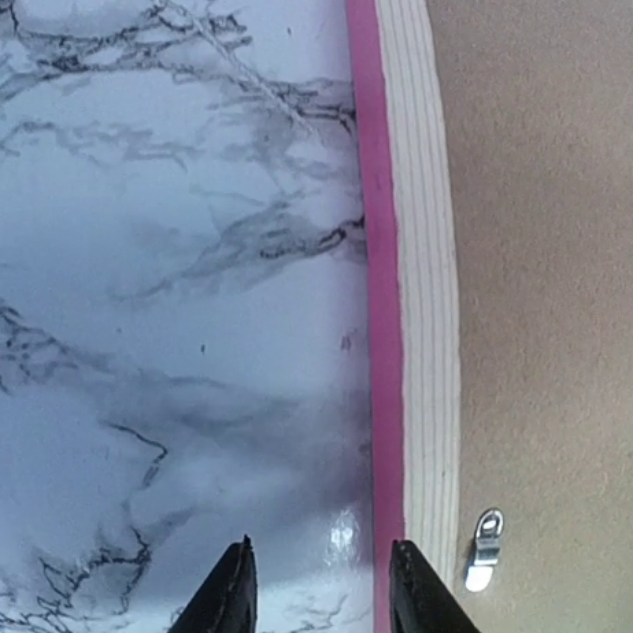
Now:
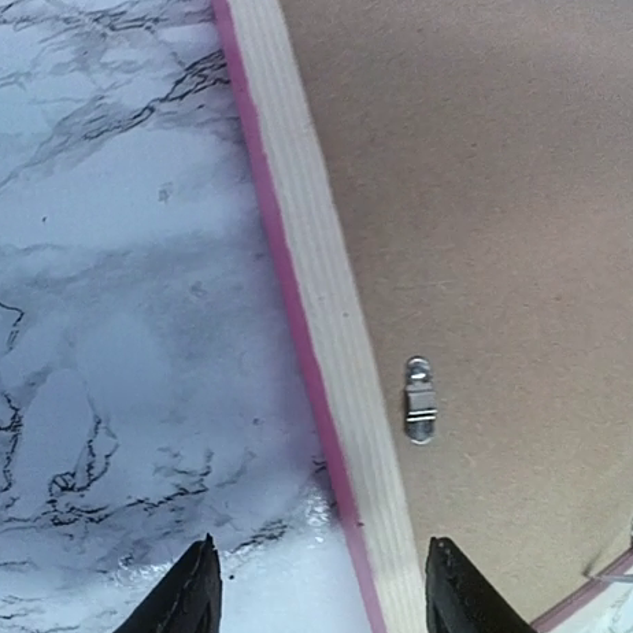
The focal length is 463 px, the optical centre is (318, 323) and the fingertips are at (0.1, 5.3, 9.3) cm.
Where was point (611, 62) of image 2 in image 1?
out of view
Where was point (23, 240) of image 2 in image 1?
[174, 368]
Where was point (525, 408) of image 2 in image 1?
[572, 558]
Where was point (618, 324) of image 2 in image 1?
out of view
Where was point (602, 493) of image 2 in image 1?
[613, 632]
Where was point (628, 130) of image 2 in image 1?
out of view
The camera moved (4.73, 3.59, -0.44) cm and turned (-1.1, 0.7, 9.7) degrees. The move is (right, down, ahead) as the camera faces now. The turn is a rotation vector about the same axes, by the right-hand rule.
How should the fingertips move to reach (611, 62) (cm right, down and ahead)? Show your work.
Same point in image 1: out of view, so can't triangulate
Estimated depth ≈ 15.3 cm
Right of the camera ≈ 12.9 cm
Down from the camera ≈ -11.5 cm
Offset = (right, down, depth) − fingertips = (12.9, -11.5, 15.3) − (0.1, 5.3, 9.3) = (12.8, -16.8, 6.0) cm
Between the fingers? no
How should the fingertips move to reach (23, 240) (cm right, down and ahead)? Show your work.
Same point in image 1: (174, 368)
Lens distortion: too large to triangulate
Estimated depth ≈ 10.6 cm
Right of the camera ≈ -7.9 cm
Down from the camera ≈ -2.2 cm
Offset = (right, down, depth) − fingertips = (-7.9, -2.2, 10.6) − (0.1, 5.3, 9.3) = (-8.0, -7.5, 1.3) cm
Between the fingers? no
